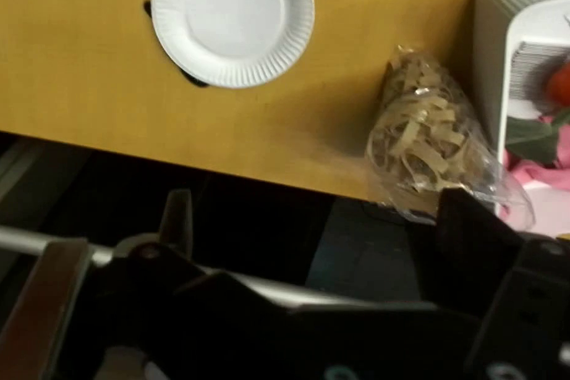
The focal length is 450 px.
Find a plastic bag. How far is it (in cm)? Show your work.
Position in the image: (429, 155)
Endpoints: (384, 187), (480, 128)
Span in the image = √((480 - 384)² + (187 - 128)²) = 113 px
Real span ≈ 13.4 cm
Depth = focal length · real span / span in the image = 450 · 13.4 / 113 = 53.4 cm
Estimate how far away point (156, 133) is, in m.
0.776
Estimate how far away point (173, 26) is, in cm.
64.6
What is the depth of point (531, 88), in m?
0.628
